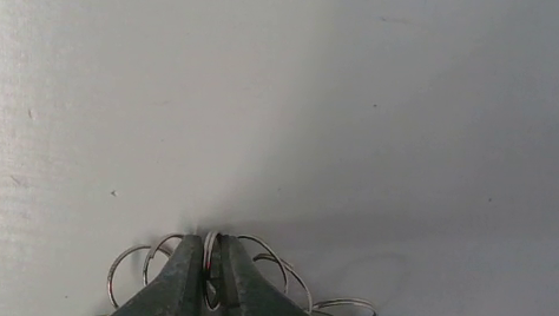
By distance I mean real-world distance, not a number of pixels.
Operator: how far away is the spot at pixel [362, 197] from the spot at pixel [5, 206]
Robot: 4.1in.
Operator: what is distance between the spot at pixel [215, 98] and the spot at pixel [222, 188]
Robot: 1.0in.
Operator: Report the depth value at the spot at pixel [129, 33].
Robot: 5.1in.
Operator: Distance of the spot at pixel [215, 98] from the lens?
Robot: 5.4in.
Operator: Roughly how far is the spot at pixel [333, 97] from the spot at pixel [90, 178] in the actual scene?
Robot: 2.8in.
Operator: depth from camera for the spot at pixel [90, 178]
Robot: 5.5in.
